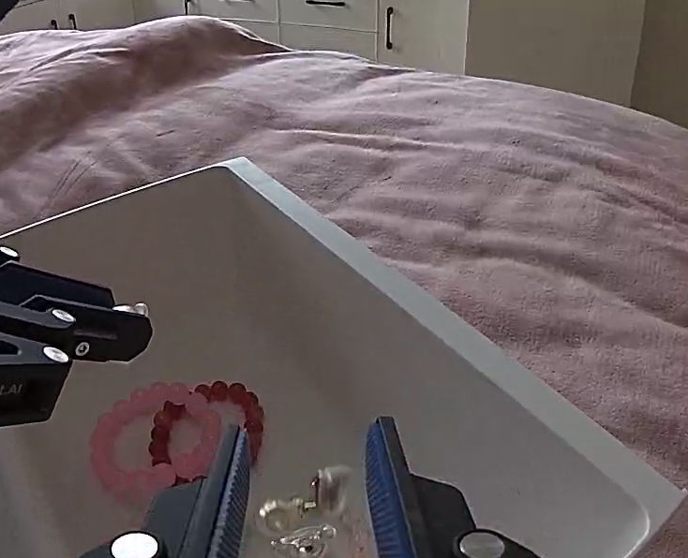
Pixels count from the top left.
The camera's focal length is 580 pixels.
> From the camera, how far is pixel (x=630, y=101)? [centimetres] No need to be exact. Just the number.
109
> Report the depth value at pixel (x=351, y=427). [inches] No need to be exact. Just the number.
11
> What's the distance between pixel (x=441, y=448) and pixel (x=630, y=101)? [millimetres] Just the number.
1131
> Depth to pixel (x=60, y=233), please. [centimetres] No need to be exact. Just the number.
28
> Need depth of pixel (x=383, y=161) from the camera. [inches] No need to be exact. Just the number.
21
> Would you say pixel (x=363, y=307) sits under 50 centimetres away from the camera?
Yes.
